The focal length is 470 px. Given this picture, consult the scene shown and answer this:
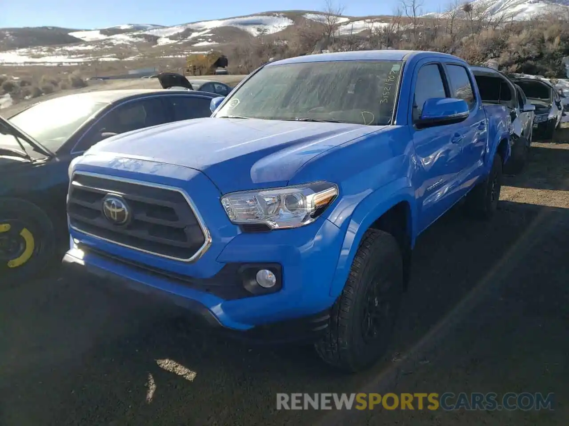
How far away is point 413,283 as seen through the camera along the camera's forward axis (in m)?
4.14

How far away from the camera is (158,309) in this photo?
2445 mm

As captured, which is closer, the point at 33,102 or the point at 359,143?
the point at 359,143

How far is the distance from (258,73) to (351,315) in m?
2.67

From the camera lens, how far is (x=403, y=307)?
372 cm

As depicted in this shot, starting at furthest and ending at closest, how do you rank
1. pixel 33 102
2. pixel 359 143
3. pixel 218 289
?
pixel 33 102 → pixel 359 143 → pixel 218 289

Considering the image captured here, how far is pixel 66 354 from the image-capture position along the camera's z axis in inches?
120

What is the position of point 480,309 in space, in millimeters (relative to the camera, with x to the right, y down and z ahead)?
(1530, 752, 3674)

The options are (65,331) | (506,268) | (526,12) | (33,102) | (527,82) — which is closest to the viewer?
(65,331)

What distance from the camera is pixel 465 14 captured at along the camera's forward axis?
136ft

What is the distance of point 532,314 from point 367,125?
1938 mm

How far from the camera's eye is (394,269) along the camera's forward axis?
2.96 meters

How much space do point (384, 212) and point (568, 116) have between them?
585 inches

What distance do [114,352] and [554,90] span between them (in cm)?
1321

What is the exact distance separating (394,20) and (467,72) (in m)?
46.9

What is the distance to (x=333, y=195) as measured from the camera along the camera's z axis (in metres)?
2.39

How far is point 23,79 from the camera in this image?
3378cm

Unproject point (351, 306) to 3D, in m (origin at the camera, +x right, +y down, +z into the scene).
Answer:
(0.36, 0.50, 2.52)

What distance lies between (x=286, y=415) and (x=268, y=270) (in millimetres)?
875

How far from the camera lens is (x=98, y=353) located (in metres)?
3.05

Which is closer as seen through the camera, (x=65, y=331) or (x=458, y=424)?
(x=458, y=424)

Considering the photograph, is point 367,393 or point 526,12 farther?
point 526,12

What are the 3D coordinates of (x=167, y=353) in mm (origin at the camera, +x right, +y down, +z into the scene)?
(-758, 917, 3055)
